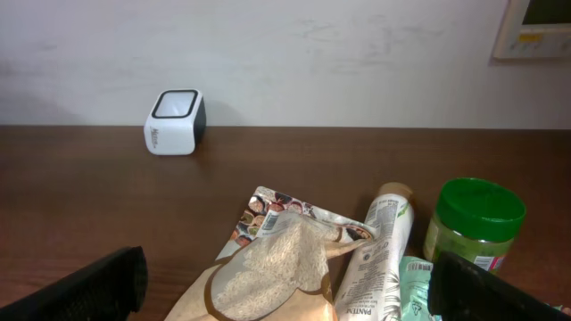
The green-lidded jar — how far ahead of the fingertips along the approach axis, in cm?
12.5
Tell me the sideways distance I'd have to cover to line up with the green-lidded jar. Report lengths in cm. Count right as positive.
16.0
